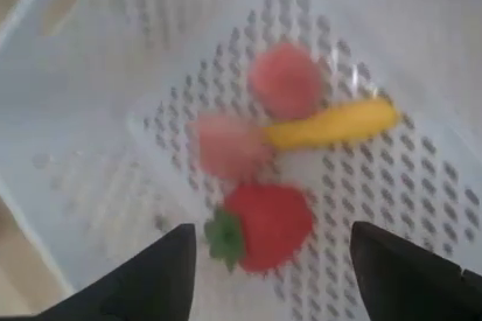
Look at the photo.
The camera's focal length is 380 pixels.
Moving the strawberry seen at (263, 225) over to the bin seen at (39, 65) requires a horizontal shift in the frame to the left.
For the bin seen at (39, 65) versus the strawberry seen at (263, 225) in the camera frame, the vertical direction is up.
